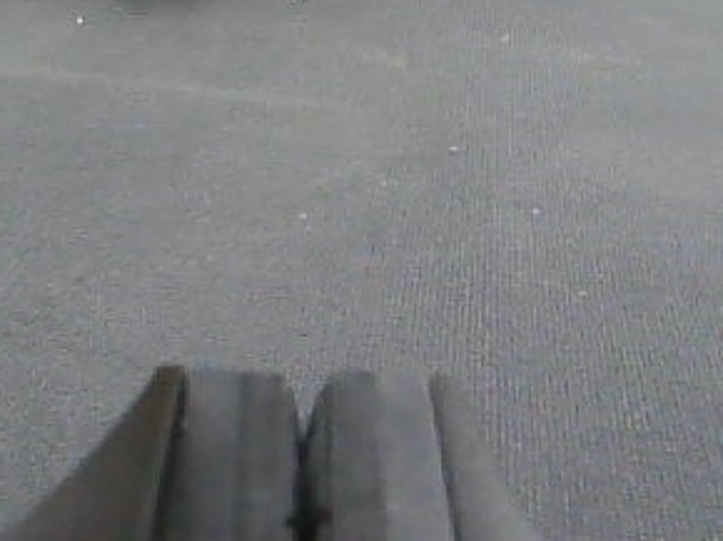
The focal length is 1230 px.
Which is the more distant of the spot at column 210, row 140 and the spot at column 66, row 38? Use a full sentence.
Given the spot at column 210, row 140 and the spot at column 66, row 38, the farther one from the lens is the spot at column 66, row 38.

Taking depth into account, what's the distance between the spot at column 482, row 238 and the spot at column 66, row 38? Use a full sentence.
The 3D distance between the spot at column 482, row 238 and the spot at column 66, row 38 comes to 308 millimetres.

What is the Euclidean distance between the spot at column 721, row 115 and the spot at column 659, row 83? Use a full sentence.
A string stretched from the spot at column 721, row 115 to the spot at column 659, row 83 would measure 53 millimetres.

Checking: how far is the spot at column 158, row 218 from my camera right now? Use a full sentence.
The z-distance from the camera to the spot at column 158, row 218 is 472 millimetres.

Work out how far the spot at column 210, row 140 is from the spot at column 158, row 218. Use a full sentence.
The actual distance between the spot at column 210, row 140 and the spot at column 158, row 218 is close to 90 millimetres.

